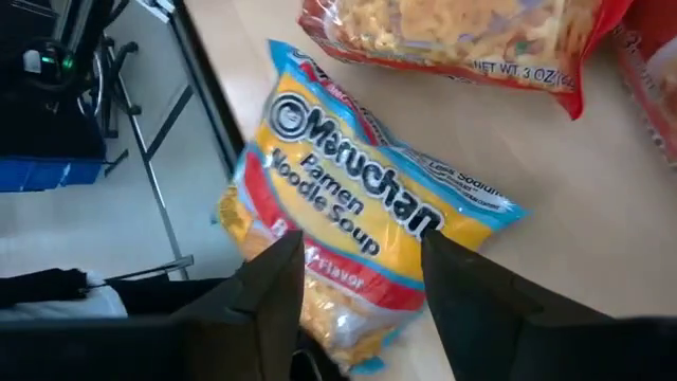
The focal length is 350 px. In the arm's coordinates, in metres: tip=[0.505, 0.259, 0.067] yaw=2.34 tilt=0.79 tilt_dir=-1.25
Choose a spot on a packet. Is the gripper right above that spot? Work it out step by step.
Packet: pixel (330, 180)
Spot straight below the gripper: (458, 226)
Offset right in the image ~ -0.041 m
Offset up in the image ~ 0.021 m
Image right, in the arm's axes = (cos(yaw), sin(yaw)) = (cos(2.34), sin(2.34)) = (-0.696, 0.718)
Image up, in the arm's axes = (-sin(yaw), cos(yaw)) = (-0.718, -0.696)
Move = offset right * image right + offset up * image up = -0.041 * (-0.696, 0.718) + 0.021 * (-0.718, -0.696) = (0.013, -0.044) m
Goal = tip + move = (0.505, 0.259) + (0.013, -0.044) = (0.518, 0.215) m
Distance to move = sqrt(0.013**2 + (-0.044)**2) = 0.046 m
Lined up (within 0.02 m)? 0.046 >= 0.02, so no
